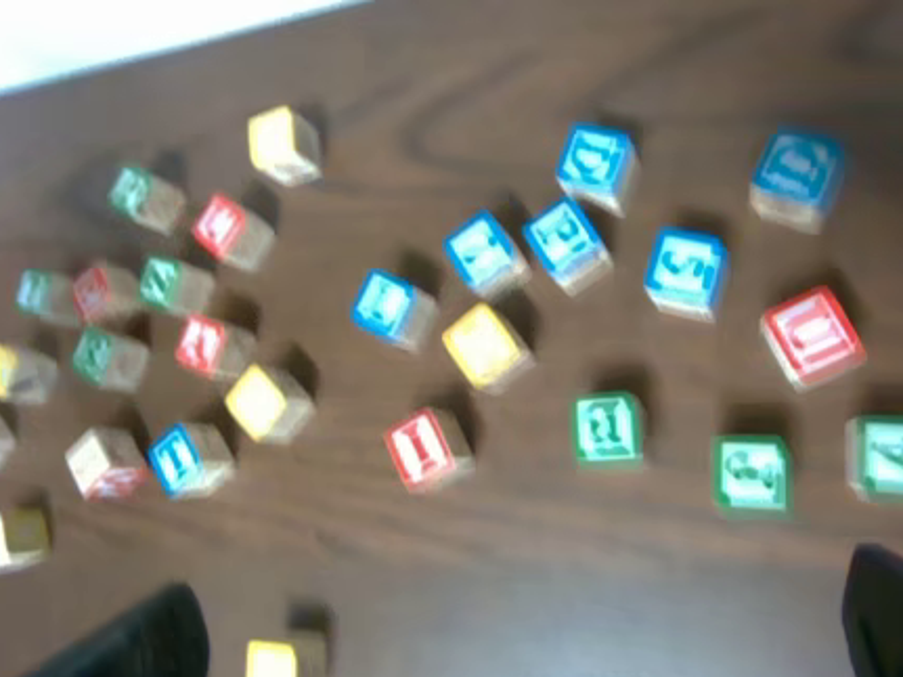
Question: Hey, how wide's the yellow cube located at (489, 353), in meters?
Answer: Approx. 0.040 m.

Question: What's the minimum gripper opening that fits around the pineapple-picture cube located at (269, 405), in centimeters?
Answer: Approx. 4.5 cm.

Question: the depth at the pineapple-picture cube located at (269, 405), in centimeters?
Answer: Approx. 38.3 cm.

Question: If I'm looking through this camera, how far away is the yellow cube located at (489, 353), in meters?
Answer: Approx. 0.343 m.

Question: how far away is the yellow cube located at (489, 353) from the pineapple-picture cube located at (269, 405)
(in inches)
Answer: Approx. 5.3 in.

